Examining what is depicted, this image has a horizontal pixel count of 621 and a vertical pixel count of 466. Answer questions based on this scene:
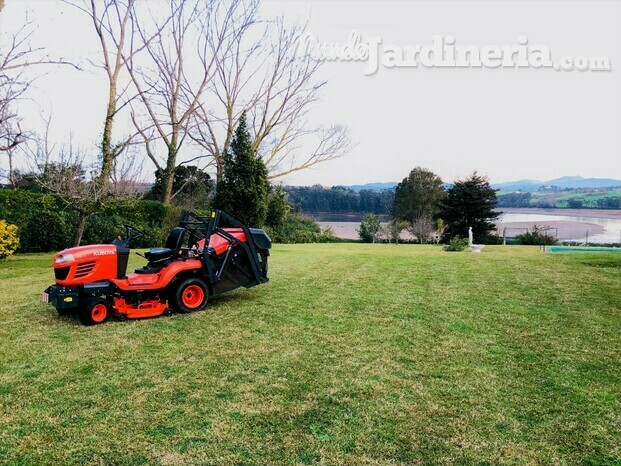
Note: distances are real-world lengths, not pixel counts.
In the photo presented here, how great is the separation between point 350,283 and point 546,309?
2927 mm

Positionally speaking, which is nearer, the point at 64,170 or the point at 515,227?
the point at 64,170

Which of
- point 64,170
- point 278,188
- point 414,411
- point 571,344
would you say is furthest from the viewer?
point 278,188

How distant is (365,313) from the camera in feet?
19.0

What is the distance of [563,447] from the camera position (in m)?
2.73

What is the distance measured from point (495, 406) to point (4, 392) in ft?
11.4

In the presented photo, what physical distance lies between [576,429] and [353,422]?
136cm

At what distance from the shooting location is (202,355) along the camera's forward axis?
429 centimetres

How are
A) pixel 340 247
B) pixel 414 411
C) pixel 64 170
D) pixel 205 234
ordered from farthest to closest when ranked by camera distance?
1. pixel 340 247
2. pixel 64 170
3. pixel 205 234
4. pixel 414 411

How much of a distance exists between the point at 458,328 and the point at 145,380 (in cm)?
321

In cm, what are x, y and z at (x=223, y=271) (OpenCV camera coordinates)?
(-109, 48, 598)

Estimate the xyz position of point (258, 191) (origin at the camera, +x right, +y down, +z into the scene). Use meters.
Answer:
(-2.35, -1.87, 21.58)

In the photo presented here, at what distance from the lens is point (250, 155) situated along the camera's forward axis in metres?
21.6

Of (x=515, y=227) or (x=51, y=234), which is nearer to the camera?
(x=51, y=234)

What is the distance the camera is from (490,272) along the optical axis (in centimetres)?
875

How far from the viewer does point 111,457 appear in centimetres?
262

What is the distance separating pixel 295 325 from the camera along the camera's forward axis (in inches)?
208

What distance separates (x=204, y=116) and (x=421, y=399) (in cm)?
2153

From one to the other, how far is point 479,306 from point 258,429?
161 inches

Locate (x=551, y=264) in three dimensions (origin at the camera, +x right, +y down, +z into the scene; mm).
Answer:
(4821, 630, 9555)

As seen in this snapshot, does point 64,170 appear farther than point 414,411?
Yes

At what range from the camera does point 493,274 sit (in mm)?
8539

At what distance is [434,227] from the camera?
3569 centimetres
